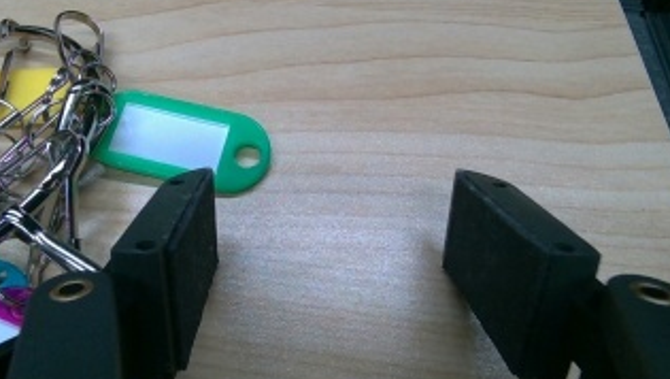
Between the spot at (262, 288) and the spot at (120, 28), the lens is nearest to the spot at (262, 288).
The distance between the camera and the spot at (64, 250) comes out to 86 mm.
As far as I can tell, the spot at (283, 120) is 128 mm from the camera.
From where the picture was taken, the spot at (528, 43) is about 150 mm away.
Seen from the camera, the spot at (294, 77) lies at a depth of 136 mm.
